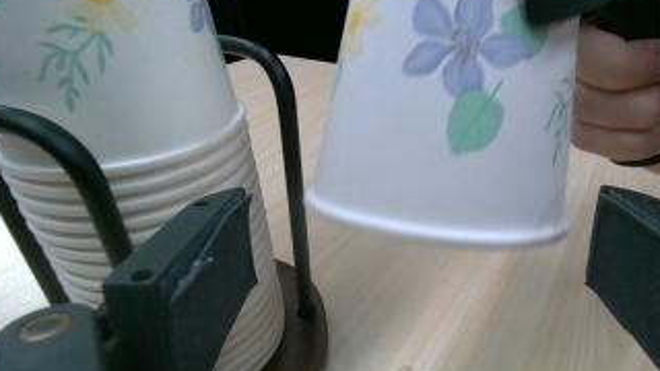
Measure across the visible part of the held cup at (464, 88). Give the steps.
True size ≈ 5.3 cm
Opposite edges: (338, 83), (570, 94)
Apparent size = √((570 - 338)² + (94 - 83)²) = 232 px
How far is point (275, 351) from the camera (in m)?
0.186
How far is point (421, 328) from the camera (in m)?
0.214
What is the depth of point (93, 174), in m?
0.104
